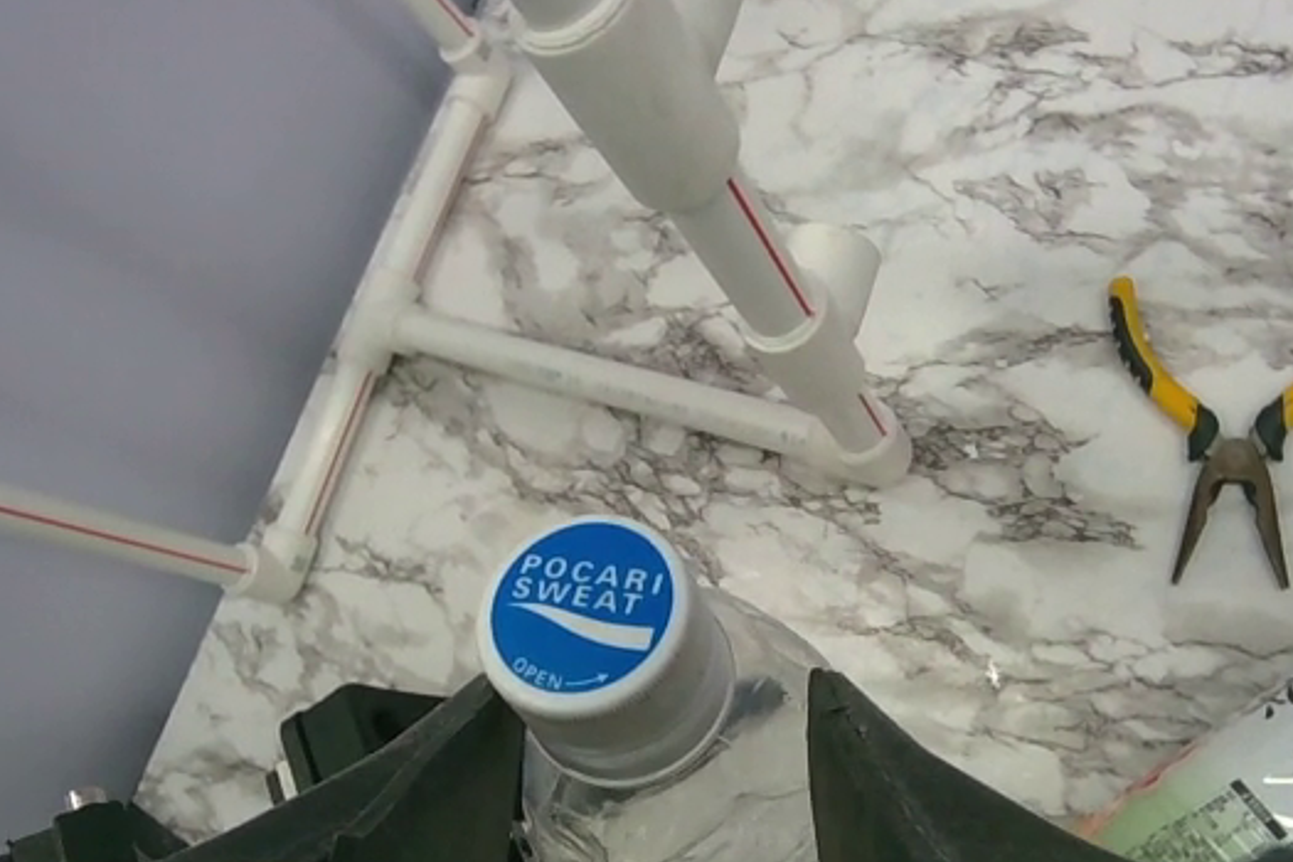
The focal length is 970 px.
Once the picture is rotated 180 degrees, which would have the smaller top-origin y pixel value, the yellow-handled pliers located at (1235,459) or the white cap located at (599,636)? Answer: The white cap
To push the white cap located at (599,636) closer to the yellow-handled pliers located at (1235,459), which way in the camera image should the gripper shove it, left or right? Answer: Right
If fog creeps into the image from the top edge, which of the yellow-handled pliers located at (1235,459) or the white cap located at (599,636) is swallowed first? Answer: The yellow-handled pliers
